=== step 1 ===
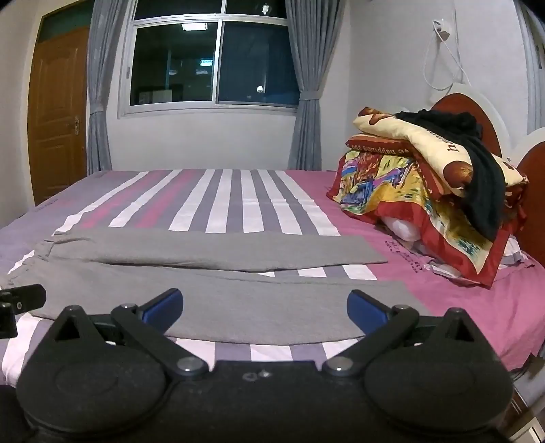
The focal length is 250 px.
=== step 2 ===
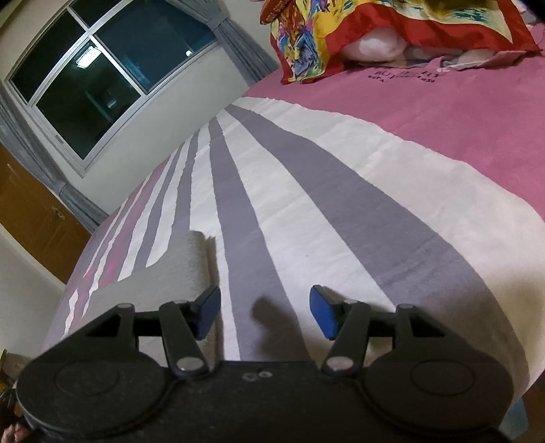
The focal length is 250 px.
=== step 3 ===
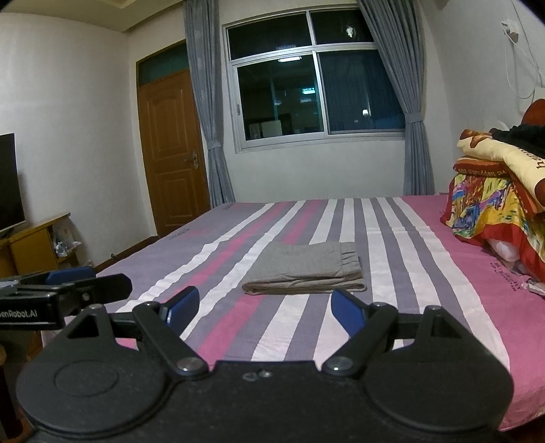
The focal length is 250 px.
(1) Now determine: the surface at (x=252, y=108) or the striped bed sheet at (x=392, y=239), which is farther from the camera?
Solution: The surface at (x=252, y=108).
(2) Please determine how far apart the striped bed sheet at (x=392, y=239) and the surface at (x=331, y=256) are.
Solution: About 1.0 ft.
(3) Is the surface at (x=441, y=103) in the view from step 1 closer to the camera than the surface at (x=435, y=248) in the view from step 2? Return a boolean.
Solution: False
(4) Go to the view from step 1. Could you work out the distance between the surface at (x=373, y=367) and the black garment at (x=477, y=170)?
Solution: About 2.2 ft.
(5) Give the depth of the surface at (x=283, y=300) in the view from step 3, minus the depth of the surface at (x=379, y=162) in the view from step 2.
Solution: 1.2 ft.
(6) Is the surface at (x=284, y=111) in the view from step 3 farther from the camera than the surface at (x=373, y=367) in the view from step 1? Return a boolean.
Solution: True
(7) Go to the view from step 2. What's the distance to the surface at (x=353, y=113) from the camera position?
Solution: About 1.0 ft.
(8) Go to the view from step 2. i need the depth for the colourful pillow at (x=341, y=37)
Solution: About 1.2 ft.
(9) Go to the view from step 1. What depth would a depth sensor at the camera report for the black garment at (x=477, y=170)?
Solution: About 1.5 ft.
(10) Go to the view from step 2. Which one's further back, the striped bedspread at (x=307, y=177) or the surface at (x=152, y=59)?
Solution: The surface at (x=152, y=59).
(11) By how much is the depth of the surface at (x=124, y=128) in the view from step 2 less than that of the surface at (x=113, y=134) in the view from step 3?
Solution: 1.8 ft.
